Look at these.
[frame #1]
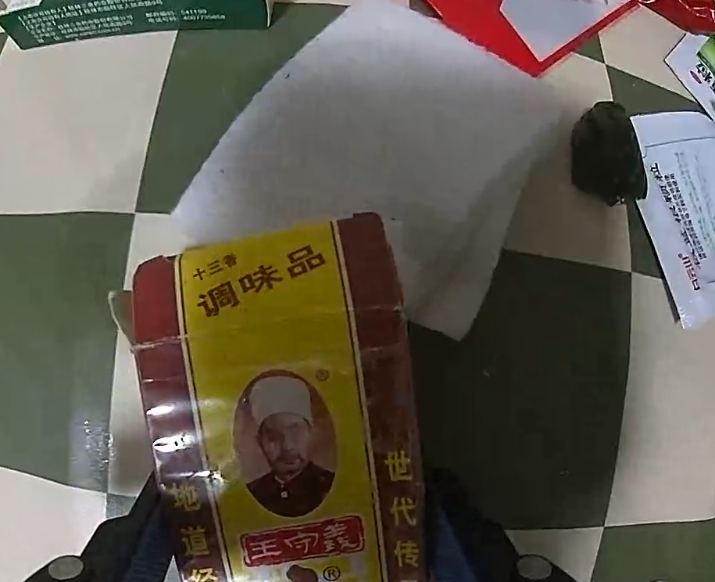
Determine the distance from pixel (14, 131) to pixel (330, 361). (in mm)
187 mm.
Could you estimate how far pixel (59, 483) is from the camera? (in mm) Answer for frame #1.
146 mm.
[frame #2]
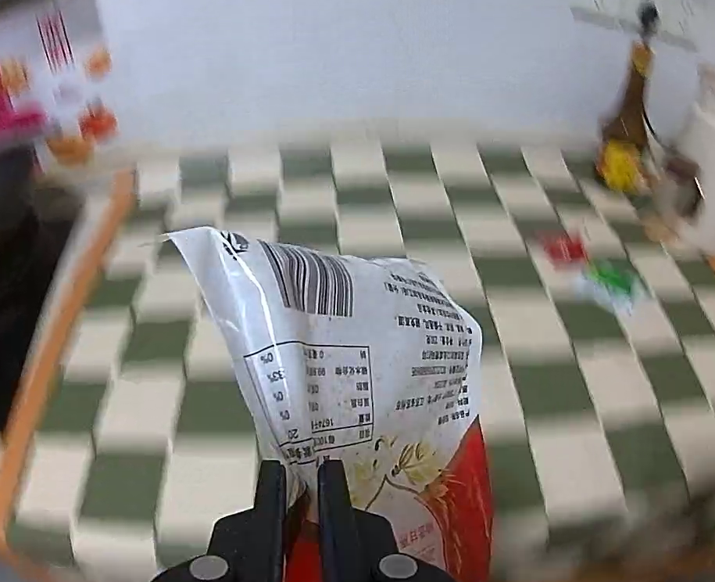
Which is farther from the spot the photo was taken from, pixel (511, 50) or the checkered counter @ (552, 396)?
Pixel (511, 50).
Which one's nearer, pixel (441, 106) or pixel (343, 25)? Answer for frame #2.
Pixel (343, 25).
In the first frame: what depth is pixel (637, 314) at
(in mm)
176 mm.
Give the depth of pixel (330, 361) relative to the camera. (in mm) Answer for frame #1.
90 mm.
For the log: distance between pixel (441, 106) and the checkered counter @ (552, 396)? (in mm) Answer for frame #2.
478 mm.
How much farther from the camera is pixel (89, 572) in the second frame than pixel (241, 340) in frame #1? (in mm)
217 mm.
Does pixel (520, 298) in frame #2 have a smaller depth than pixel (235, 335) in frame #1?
Nope.
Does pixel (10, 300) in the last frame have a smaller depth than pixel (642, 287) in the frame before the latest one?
Nope.
